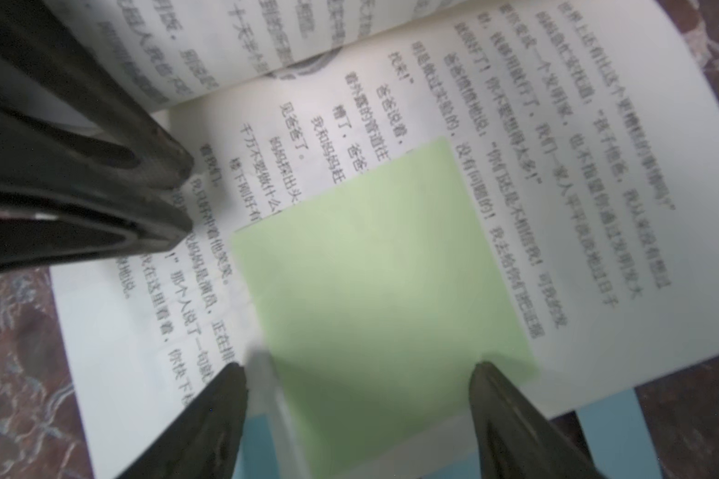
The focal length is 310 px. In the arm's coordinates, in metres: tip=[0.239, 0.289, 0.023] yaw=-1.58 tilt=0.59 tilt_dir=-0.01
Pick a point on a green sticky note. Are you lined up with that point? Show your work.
Green sticky note: at (372, 274)
Spot straight below the gripper: (358, 364)
Error right in the picture: about 0.004 m
Error up in the picture: about 0.028 m
Picture right, in the arm's axes = (cos(yaw), sin(yaw)) = (cos(-1.58), sin(-1.58)) = (-0.009, -1.000)
Picture up, in the arm's axes = (-sin(yaw), cos(yaw)) = (1.000, -0.009)
Move = error right * picture right + error up * picture up = 0.004 * (-0.009, -1.000) + 0.028 * (1.000, -0.009) = (0.028, -0.004) m
Goal = tip + move = (0.239, 0.289) + (0.028, -0.004) = (0.267, 0.285) m
Distance to move = sqrt(0.028^2 + (-0.004)^2) = 0.028 m
Lined up (within 0.02 m)? 0.028 >= 0.02, so no
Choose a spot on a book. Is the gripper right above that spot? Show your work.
Book: at (473, 187)
Spot straight below the gripper: (358, 364)
Error right in the picture: about 0.037 m
Error up in the picture: about 0.055 m
Picture right, in the arm's axes = (cos(yaw), sin(yaw)) = (cos(-1.58), sin(-1.58)) = (-0.009, -1.000)
Picture up, in the arm's axes = (-sin(yaw), cos(yaw)) = (1.000, -0.009)
Move = error right * picture right + error up * picture up = 0.037 * (-0.009, -1.000) + 0.055 * (1.000, -0.009) = (0.055, -0.037) m
Goal = tip + move = (0.239, 0.289) + (0.055, -0.037) = (0.294, 0.252) m
Distance to move = sqrt(0.055^2 + (-0.037)^2) = 0.066 m
Lined up (within 0.02 m)? 0.066 >= 0.02, so no
